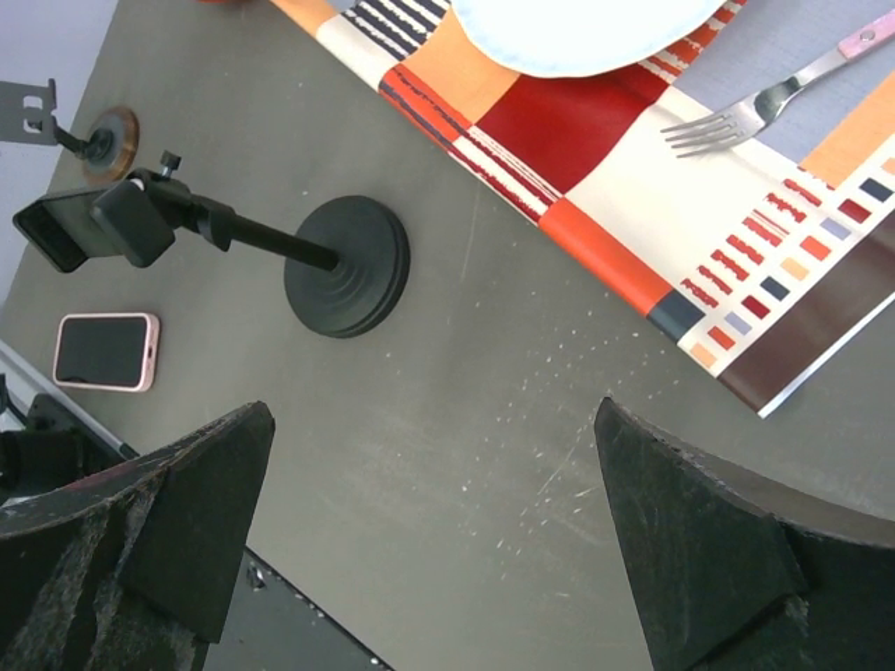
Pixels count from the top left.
Q: Does the fork lie closer than 200 millimeters to the tips of the claw? (yes/no)
A: no
Q: Does the plate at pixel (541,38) sit on the left-hand side of the gripper in this picture? (yes/no)
A: no
Q: What forward distance along the approach axis separates the fingertips from the plate (mm)?
A: The forward distance from the fingertips along the gripper's pointing direction to the plate is 302 millimeters.
